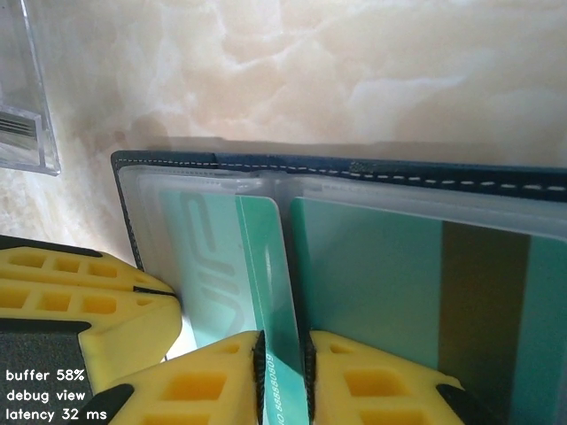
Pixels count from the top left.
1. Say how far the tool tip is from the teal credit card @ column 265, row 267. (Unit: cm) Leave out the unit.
2.4
